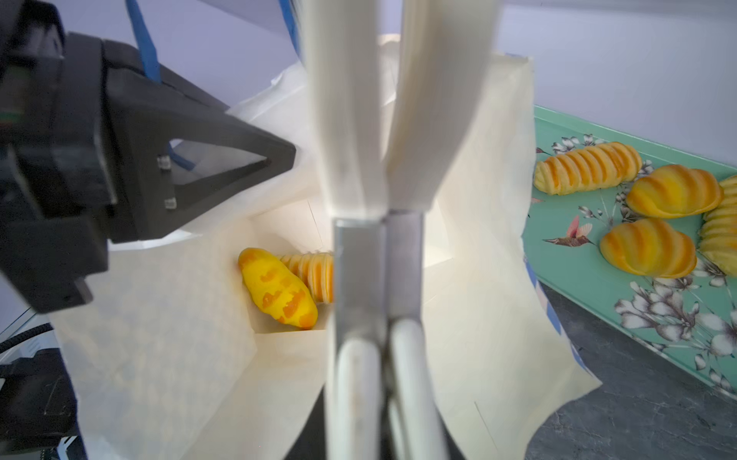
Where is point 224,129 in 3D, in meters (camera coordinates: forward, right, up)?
(0.118, -0.068, 0.039)

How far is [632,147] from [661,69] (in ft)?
0.353

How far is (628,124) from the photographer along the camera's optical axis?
0.445 m

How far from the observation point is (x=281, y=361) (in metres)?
0.275

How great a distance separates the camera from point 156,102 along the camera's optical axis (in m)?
0.096

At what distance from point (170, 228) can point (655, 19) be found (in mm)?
599

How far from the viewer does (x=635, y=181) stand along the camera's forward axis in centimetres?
37.8

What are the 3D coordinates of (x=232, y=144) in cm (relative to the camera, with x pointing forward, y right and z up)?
(12.5, -6.8, 3.5)

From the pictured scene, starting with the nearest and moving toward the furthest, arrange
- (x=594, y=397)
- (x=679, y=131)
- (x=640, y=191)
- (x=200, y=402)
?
(x=200, y=402), (x=594, y=397), (x=640, y=191), (x=679, y=131)

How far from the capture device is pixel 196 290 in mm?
233

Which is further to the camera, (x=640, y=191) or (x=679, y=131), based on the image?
(x=679, y=131)

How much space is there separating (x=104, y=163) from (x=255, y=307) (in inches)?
10.39

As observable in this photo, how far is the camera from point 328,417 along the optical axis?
0.062 meters

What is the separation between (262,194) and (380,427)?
15.5cm

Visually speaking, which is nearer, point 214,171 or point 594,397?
point 214,171

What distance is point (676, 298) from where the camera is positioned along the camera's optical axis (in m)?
0.315

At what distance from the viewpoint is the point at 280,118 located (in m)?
0.137

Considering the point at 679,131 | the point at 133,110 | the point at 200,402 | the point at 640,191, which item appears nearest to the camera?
the point at 133,110

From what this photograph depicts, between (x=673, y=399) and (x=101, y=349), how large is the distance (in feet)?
1.665

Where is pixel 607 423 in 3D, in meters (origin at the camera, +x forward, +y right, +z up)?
(0.275, 0.249, -0.202)

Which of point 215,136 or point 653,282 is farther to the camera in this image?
point 653,282

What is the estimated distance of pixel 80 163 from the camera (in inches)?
2.79

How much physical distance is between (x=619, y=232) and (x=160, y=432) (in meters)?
0.510
